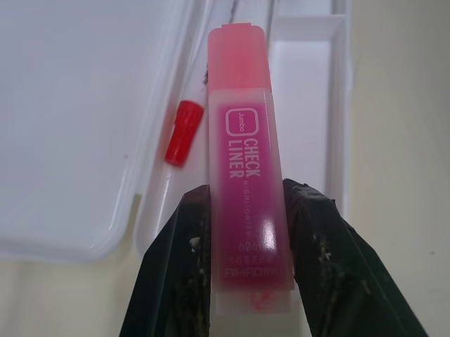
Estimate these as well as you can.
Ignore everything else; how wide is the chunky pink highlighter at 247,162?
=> 2.3 cm
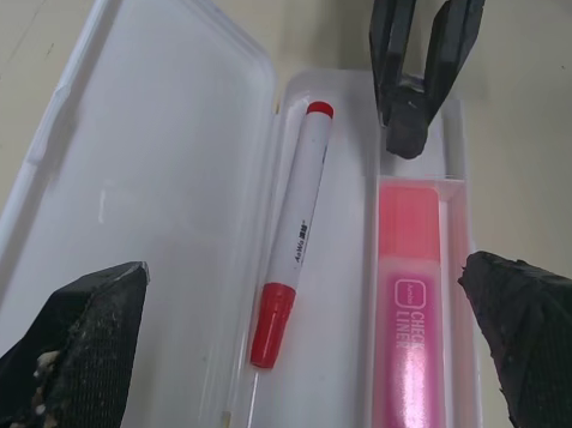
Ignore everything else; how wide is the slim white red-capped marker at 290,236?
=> 1.4 cm
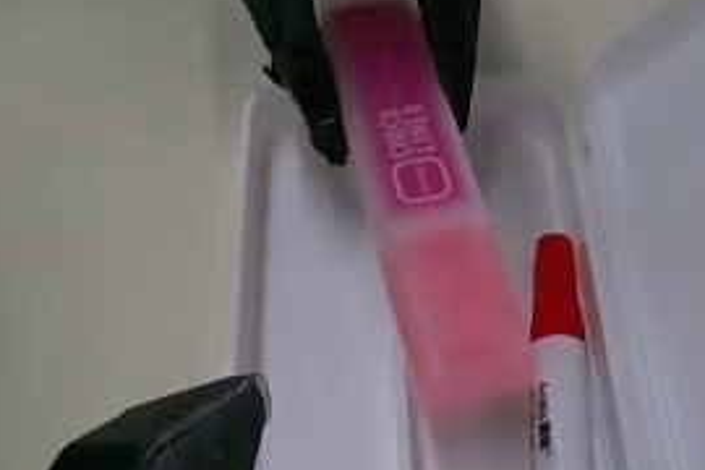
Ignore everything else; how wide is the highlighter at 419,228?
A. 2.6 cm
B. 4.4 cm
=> A
